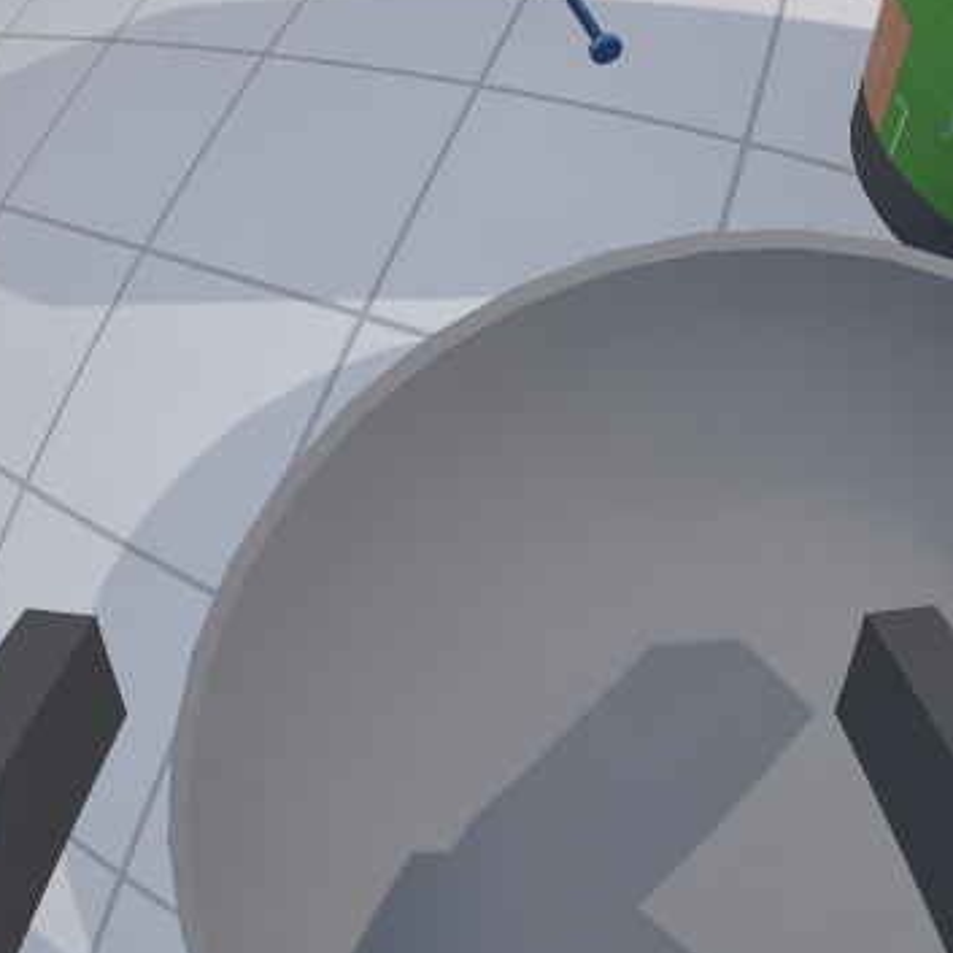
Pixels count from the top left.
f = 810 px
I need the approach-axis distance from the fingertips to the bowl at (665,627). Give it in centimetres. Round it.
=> 2 cm or so.
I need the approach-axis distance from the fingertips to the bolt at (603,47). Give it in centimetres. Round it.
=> 9 cm or so.
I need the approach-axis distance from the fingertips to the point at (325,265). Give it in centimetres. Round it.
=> 8 cm or so.
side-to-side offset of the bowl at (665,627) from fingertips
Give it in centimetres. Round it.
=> Just about 3 cm to the right.
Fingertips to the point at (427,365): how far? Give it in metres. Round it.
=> About 0.04 m from the point at (427,365).
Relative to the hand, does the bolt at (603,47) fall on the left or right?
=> Right, that's it.
